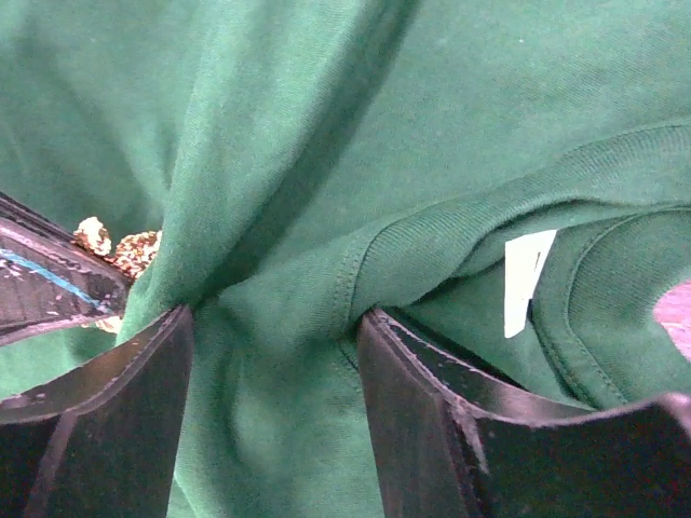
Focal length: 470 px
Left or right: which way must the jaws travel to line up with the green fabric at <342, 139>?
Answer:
Right
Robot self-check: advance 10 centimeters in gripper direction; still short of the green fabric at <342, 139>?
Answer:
No
